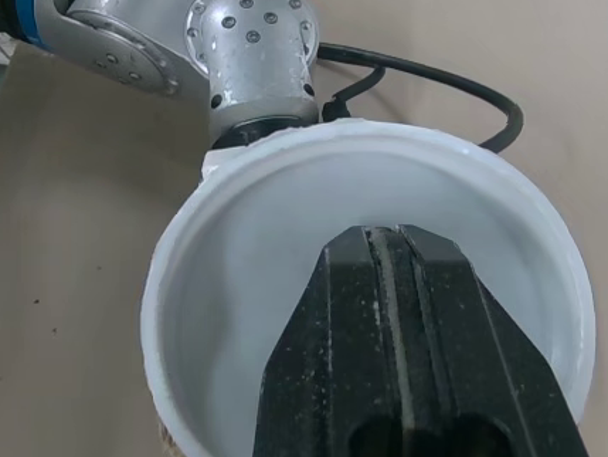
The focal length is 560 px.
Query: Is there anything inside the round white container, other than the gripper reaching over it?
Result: No, the visible part of its inside looks empty.
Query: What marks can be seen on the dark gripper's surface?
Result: It has small pale specks and scuffs on it.
Query: Estimate depth: point (319, 264). Give it in millimeters. Answer in JSON.
Result: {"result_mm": 77}
Query: Estimate depth: the point at (264, 234). Give it in millimeters. Answer in JSON.
Result: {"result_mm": 100}
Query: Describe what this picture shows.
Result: A dark gripper reaches over a round white container on a beige surface, with part of a silver robot arm and a black cable behind it.
